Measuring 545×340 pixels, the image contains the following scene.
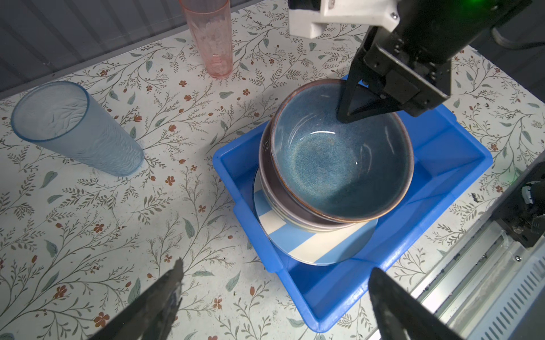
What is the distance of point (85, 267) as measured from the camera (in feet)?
0.973

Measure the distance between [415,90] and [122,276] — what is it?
42.5 centimetres

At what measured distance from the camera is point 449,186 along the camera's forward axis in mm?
287

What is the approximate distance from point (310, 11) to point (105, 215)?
40.6 centimetres

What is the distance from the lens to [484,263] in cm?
33.4

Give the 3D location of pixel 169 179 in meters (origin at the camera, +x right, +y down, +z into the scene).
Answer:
(-0.191, 0.017, 0.352)

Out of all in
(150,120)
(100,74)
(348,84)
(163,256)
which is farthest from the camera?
(100,74)

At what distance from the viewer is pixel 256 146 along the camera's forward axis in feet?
1.001

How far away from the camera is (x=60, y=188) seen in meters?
0.335

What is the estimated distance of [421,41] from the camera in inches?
5.31

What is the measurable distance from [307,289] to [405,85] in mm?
282

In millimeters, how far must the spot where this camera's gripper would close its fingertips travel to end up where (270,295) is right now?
244

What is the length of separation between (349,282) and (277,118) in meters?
0.207

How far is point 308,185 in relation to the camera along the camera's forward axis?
0.787 ft

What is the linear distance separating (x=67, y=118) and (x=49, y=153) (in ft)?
0.469

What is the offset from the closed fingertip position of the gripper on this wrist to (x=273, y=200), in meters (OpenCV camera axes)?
(0.002, -0.020, 0.112)

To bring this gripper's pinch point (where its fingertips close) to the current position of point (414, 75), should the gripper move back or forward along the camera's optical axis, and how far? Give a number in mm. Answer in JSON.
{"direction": "forward", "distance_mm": 37}

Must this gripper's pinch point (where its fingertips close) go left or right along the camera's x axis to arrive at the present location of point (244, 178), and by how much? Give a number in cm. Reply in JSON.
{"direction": "left", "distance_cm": 5.2}

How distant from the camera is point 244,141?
0.277 meters

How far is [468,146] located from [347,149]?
224 millimetres

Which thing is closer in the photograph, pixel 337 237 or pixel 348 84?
pixel 348 84

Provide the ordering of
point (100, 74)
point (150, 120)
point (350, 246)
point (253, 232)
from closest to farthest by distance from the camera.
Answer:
point (253, 232), point (350, 246), point (150, 120), point (100, 74)

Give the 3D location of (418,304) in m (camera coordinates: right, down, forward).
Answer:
(0.053, 0.046, 0.070)

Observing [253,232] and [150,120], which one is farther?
[150,120]

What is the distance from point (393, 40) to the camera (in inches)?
5.48

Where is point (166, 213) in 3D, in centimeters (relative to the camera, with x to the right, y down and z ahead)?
(-18.4, 7.1, 33.1)
